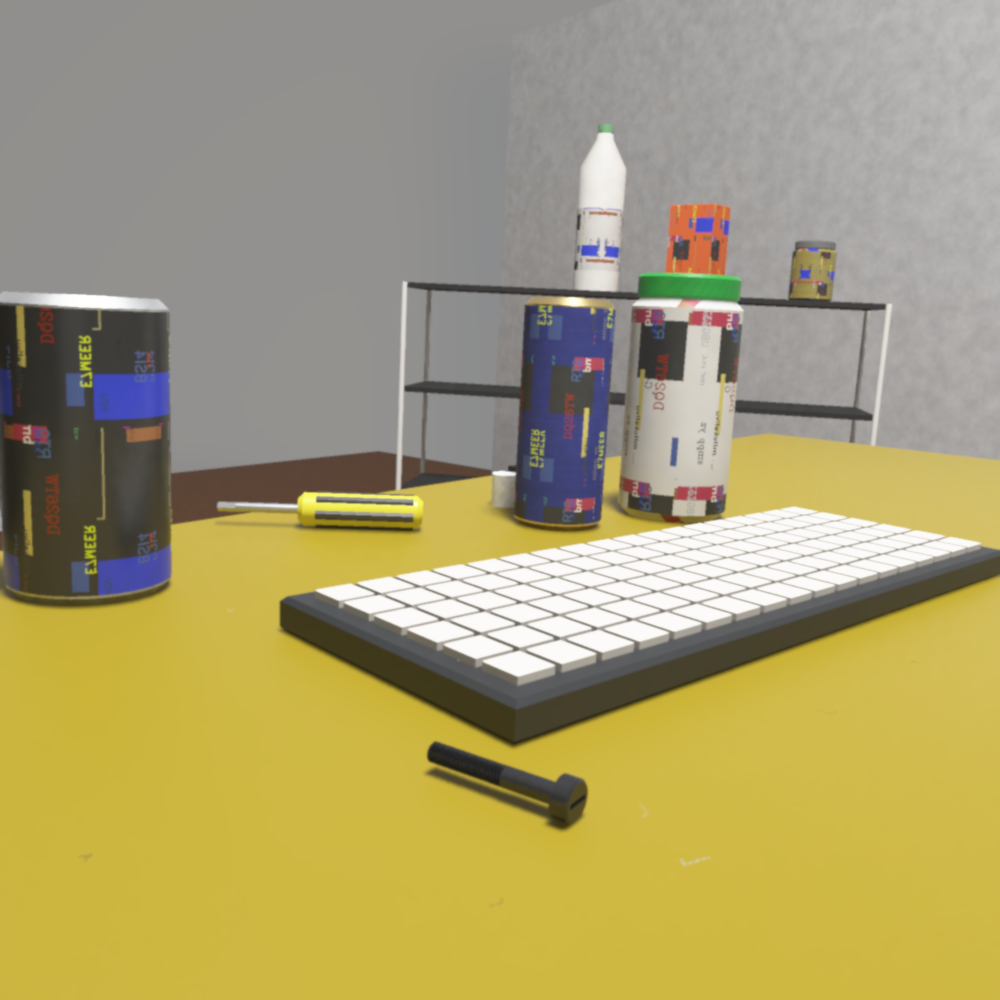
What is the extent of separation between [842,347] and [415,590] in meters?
3.916

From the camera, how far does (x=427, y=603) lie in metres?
0.370

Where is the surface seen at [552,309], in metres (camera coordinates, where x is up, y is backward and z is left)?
(0.107, -0.559, -0.029)

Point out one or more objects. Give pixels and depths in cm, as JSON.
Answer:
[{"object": "keyboard", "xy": [626, 612], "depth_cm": 36.8}]

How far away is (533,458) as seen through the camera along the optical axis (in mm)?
578

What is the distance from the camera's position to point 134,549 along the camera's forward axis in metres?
0.403

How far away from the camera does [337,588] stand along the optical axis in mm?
381

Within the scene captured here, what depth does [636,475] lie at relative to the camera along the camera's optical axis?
62.7cm

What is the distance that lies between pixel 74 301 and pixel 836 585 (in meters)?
0.328

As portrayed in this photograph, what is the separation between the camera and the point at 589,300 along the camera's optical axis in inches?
22.06

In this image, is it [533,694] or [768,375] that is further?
[768,375]

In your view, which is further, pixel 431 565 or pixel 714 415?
pixel 714 415

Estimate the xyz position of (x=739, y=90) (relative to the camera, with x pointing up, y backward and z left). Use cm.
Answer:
(177.3, -431.8, -103.7)

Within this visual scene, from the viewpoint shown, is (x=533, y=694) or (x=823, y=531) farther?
(x=823, y=531)

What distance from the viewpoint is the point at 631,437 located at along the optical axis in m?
0.630

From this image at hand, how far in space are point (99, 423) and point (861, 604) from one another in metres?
0.319

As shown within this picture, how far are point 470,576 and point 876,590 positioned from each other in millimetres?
177

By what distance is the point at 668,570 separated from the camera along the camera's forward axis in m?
0.437
